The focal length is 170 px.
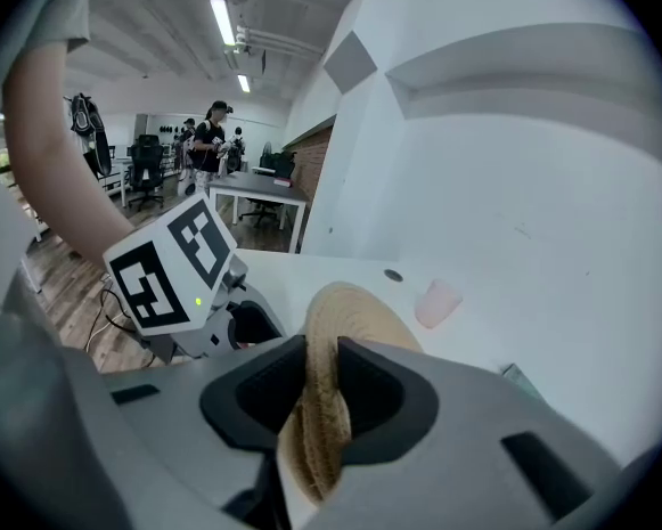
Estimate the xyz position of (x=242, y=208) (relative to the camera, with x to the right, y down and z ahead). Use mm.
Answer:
(-1679, -1066, 2886)

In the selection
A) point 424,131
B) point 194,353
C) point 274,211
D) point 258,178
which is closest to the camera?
point 194,353

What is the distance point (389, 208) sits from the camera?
692 millimetres

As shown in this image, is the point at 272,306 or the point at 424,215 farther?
the point at 424,215

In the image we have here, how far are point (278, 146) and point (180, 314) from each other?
5745 mm

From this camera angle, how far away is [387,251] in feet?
2.28

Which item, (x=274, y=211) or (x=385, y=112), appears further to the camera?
(x=274, y=211)

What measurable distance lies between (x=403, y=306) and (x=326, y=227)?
0.53 metres

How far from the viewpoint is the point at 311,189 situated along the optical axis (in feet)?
5.93

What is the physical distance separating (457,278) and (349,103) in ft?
2.98

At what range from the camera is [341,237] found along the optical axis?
2.638 feet

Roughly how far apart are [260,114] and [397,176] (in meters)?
5.39

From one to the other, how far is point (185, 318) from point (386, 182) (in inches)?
31.73

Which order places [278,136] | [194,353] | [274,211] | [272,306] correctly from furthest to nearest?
[278,136]
[274,211]
[272,306]
[194,353]

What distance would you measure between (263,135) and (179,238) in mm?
5721

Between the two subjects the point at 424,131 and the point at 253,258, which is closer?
the point at 253,258

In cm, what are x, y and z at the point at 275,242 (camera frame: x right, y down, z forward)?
(-71.7, -29.0, 211.4)

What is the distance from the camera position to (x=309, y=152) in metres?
2.01

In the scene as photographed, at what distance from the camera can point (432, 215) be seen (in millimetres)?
504

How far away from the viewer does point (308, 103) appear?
6.095 feet

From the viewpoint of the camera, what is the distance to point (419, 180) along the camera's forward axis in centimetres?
54.1

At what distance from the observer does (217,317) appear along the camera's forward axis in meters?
0.13

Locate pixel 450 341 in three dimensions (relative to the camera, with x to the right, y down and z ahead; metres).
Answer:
(0.281, 0.182, 0.348)
